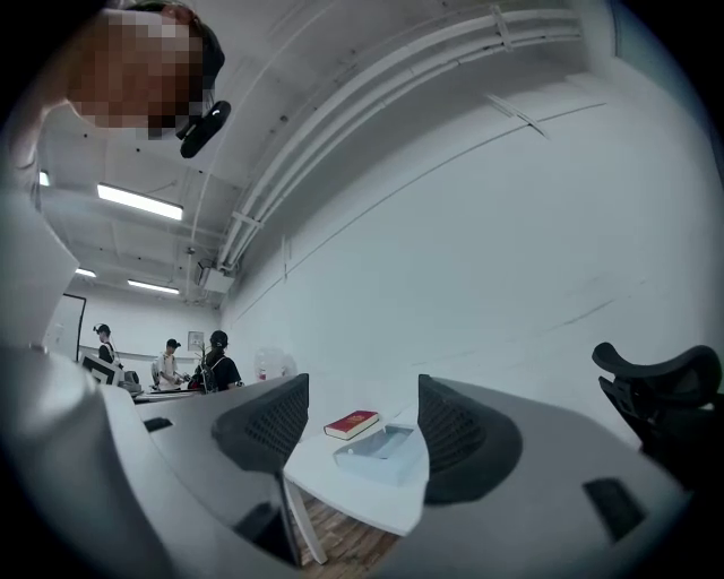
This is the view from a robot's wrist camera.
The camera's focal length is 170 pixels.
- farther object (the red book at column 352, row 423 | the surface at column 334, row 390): The surface at column 334, row 390
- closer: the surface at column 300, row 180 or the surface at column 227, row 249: The surface at column 300, row 180
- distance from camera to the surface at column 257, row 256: 2.613m
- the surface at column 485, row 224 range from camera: 0.703m
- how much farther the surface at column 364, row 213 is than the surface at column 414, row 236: 0.290m
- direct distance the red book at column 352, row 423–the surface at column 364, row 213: 1.386m
